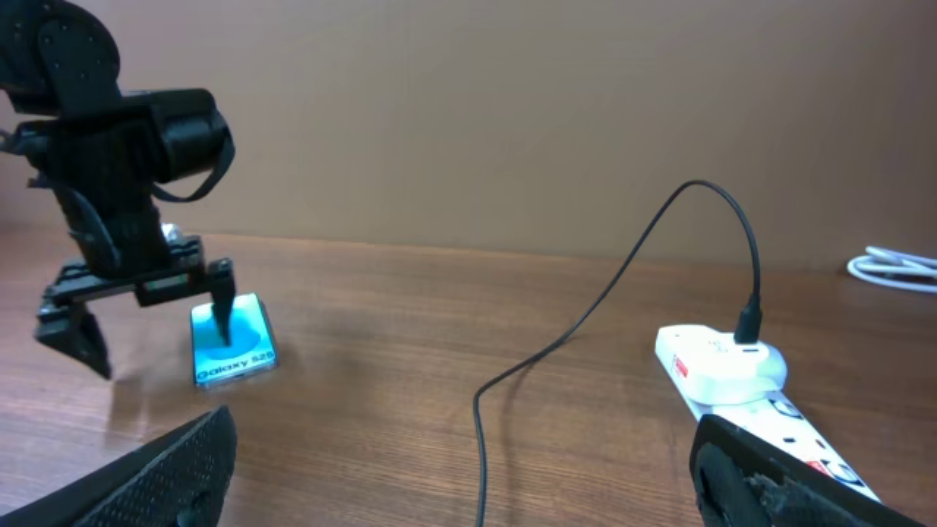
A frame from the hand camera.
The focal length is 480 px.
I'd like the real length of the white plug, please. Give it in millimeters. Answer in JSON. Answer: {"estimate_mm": 99}
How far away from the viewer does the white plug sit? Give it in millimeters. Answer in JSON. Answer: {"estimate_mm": 316}
